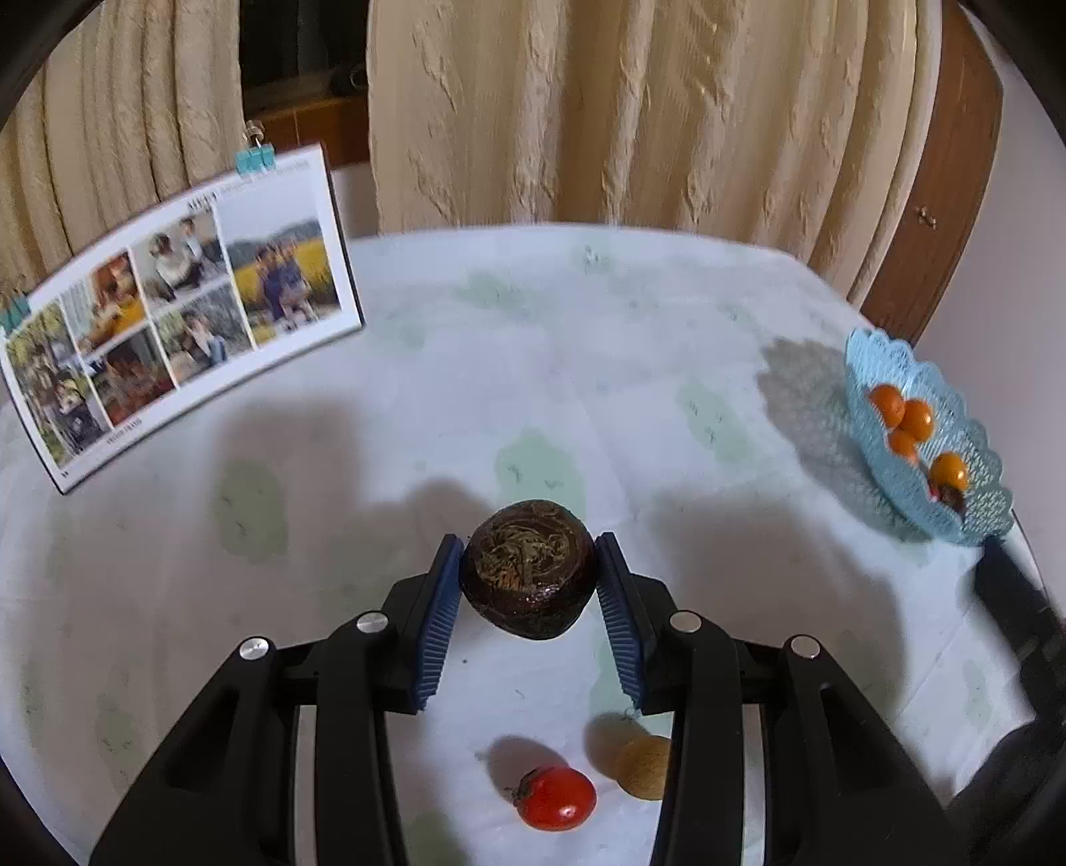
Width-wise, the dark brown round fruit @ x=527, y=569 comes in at 1.5 in.
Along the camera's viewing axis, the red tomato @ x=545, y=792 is 3.8 in out.
